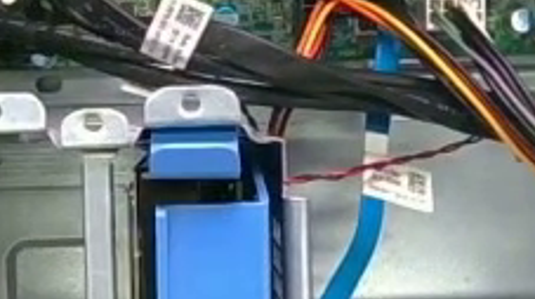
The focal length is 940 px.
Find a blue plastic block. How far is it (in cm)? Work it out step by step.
Position in the image: (210, 243)
Endpoints: (156, 261), (269, 261)
Span in the image = 269 - 156 = 113 px
Real span ≈ 2.1 cm
Depth = focal length · real span / span in the image = 940 · 2.1 / 113 = 17.5 cm
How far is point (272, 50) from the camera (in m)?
0.24
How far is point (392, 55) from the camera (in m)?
0.28
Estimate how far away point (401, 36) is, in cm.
26.8
